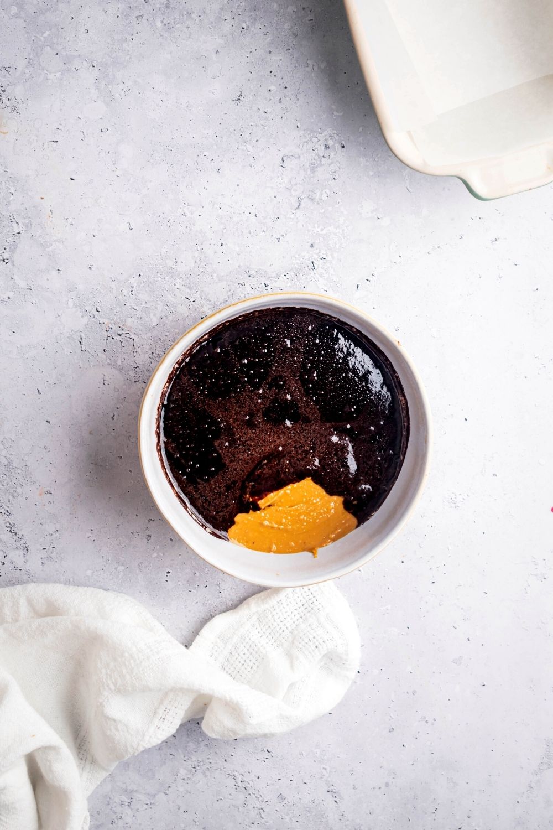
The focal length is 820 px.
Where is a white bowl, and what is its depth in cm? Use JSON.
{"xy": [345, 545], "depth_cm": 52.2}
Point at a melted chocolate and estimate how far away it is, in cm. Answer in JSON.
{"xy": [280, 415], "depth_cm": 51.0}
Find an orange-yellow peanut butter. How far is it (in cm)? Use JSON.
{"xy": [293, 519], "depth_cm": 52.4}
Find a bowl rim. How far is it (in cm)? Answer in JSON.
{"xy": [270, 305], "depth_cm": 49.3}
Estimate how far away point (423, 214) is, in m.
0.550
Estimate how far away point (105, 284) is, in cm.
54.1
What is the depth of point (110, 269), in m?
0.540
